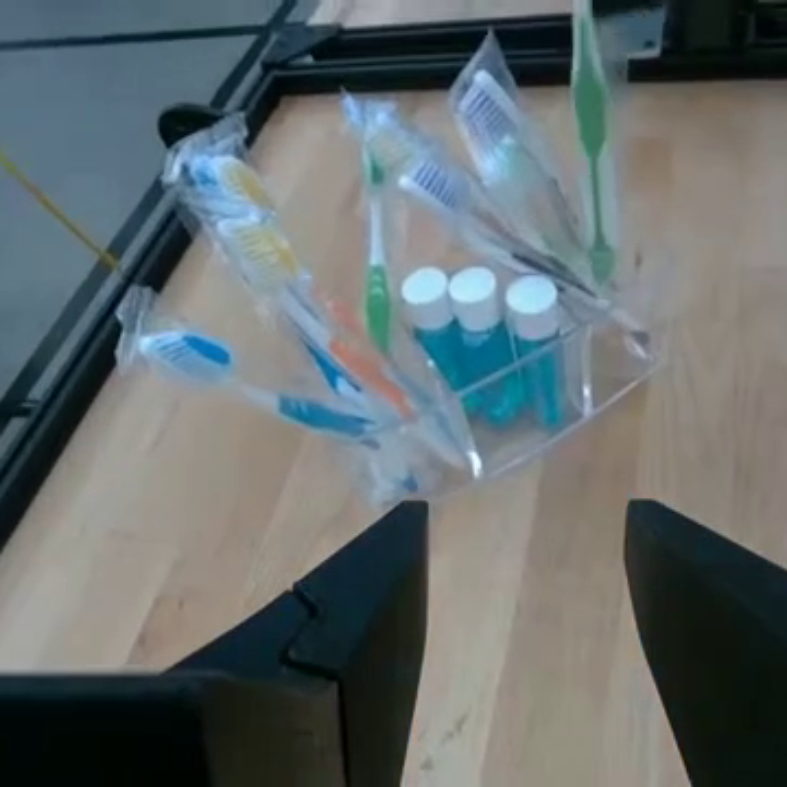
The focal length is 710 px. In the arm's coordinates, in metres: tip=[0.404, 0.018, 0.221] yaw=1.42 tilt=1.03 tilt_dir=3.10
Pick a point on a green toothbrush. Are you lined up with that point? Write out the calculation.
Green toothbrush: pixel (377, 276)
Where the gripper would land if it went straight down: below the picture
Gap right in the picture ~ -0.071 m
Gap up in the picture ~ 0.202 m
Picture right, in the arm's axes = (cos(yaw), sin(yaw)) = (cos(1.42), sin(1.42)) = (0.150, 0.989)
Picture up, in the arm's axes = (-sin(yaw), cos(yaw)) = (-0.989, 0.150)
Move = gap right * picture right + gap up * picture up = -0.071 * (0.150, 0.989) + 0.202 * (-0.989, 0.150) = (-0.210, -0.040) m
Goal = tip + move = (0.404, 0.018) + (-0.210, -0.040) = (0.194, -0.022) m
Length of the move = sqrt((-0.210)**2 + (-0.040)**2) = 0.214 m
Lined up (within 0.02 m)? 0.214 >= 0.02, so no
